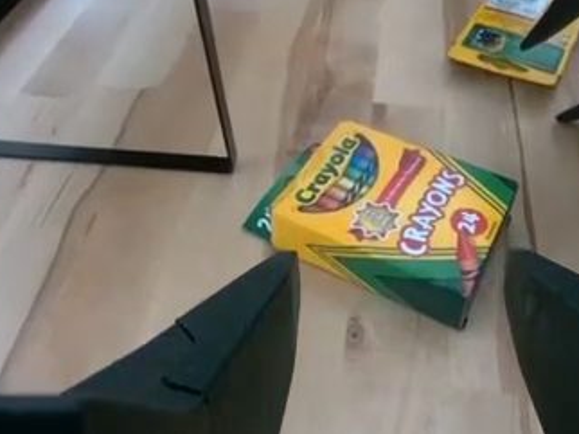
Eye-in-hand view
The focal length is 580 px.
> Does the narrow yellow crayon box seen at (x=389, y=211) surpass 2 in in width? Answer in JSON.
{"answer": true}
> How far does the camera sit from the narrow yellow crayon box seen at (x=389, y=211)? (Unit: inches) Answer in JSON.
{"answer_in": 10.4}
